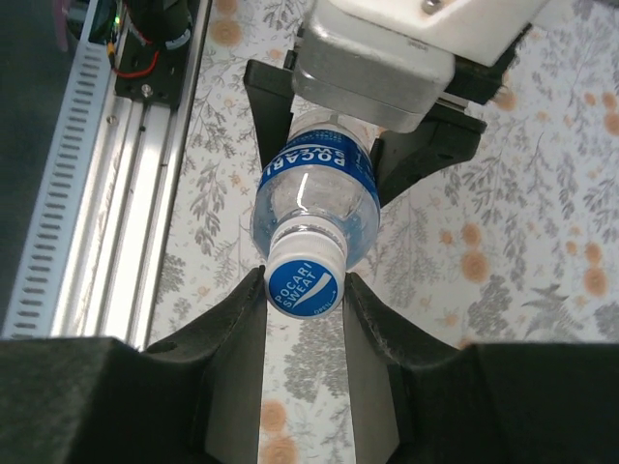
Between the blue-labelled bottle at 314,188 and point 163,334, how far is it?
[A] 6.9in
[B] 12.1in
-> B
Between point 177,227 and the cap at 304,282, how far is it?
[A] 20.1in
[B] 12.5in
-> B
Between point 299,83 and point 478,14, how far is it?
[A] 0.9in
[B] 2.0in
[C] 2.9in
[D] 1.3in
-> B
Between point 120,449 and point 204,152, how far is it?
[A] 8.4in
[B] 16.9in
-> B
